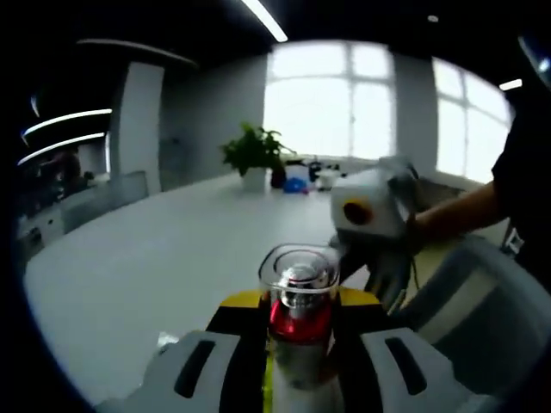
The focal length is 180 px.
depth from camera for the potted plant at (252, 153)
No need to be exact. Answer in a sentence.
Measured from the camera, the potted plant at (252, 153) is 0.9 m away.
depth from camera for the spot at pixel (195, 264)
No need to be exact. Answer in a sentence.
Measured from the camera, the spot at pixel (195, 264) is 0.3 m away.
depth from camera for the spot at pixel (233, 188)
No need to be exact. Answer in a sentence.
Measured from the camera, the spot at pixel (233, 188) is 1.0 m away.
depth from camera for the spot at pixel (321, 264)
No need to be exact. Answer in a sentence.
Measured from the camera, the spot at pixel (321, 264) is 0.1 m away.
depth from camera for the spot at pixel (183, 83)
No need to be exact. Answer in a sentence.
Measured from the camera, the spot at pixel (183, 83) is 2.1 m away.
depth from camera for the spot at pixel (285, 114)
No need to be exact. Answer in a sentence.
Measured from the camera, the spot at pixel (285, 114) is 2.1 m away.
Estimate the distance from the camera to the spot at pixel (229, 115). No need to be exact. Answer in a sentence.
The z-distance from the camera to the spot at pixel (229, 115) is 2.2 m.
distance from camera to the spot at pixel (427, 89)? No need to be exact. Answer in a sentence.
The estimated depth of the spot at pixel (427, 89) from the camera is 1.4 m.
